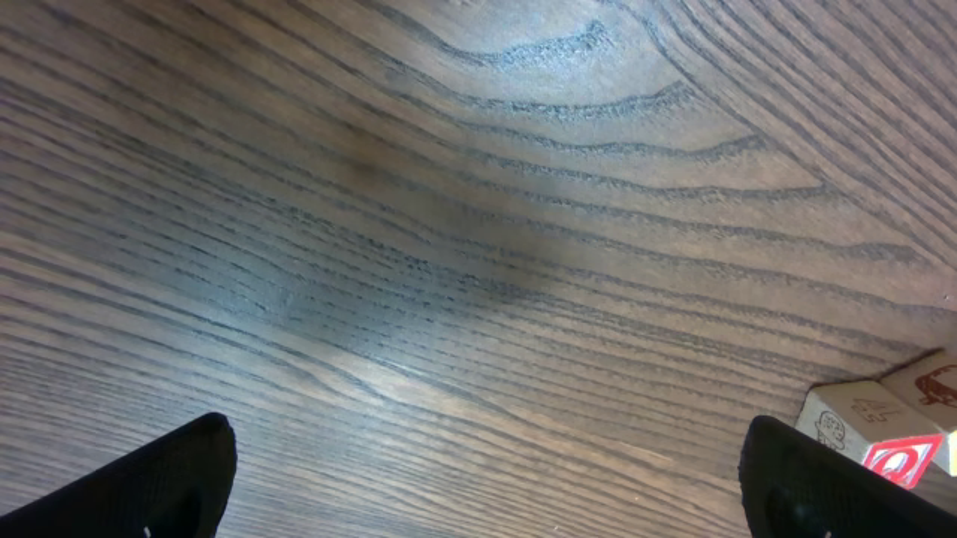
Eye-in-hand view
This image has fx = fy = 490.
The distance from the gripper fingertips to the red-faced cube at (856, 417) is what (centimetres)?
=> 17.0 cm
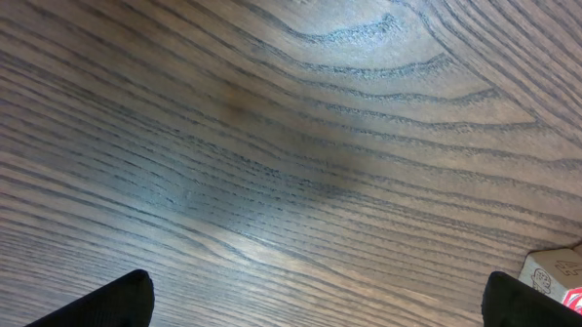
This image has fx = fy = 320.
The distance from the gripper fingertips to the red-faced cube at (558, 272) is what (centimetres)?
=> 17.0 cm
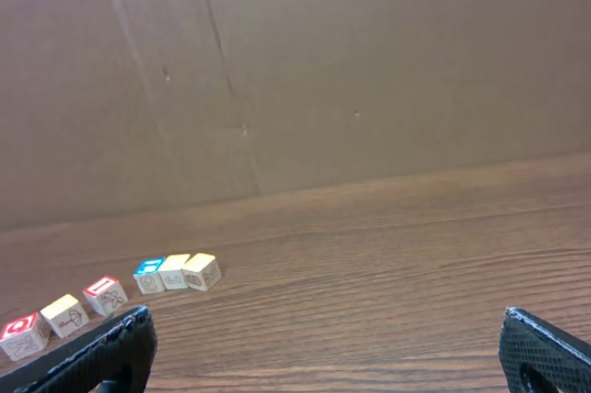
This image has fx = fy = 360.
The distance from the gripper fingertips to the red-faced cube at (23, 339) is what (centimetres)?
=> 42.9 cm
